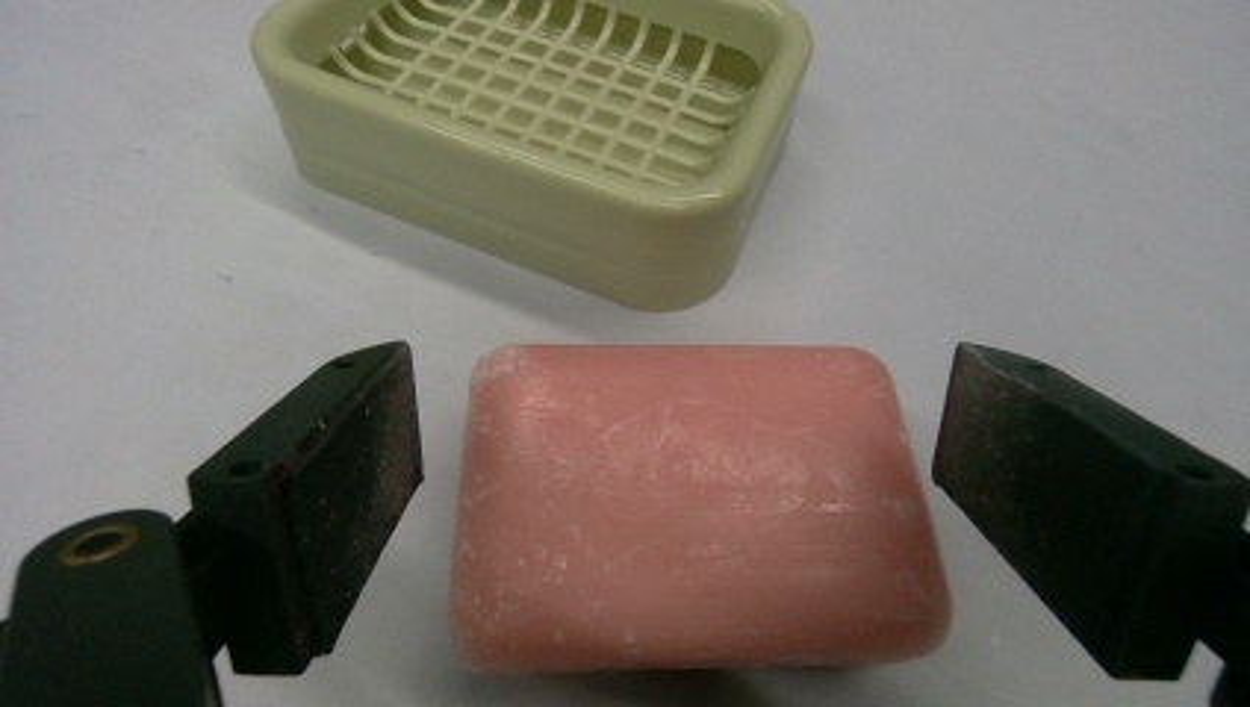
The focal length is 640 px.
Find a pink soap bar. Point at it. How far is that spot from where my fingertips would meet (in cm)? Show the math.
Where the fingertips would meet: pixel (674, 390), depth ≈ 11.2 cm
Pink soap bar: pixel (697, 525), depth ≈ 9.7 cm
Ahead = object depth − fingertip depth = 9.7 − 11.2 = -1.5 cm
Right of the fingertips ≈ 0.2 cm
Down from the fingertips ≈ 2.0 cm
Total distance = √(ahead² + right² + down²) = √((-1.5)² + 0.2² + 2.0²) = 2.5 cm
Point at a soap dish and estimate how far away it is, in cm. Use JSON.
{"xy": [558, 128], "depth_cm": 16.2}
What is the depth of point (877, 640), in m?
0.093
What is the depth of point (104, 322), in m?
0.143
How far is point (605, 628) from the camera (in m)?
0.090
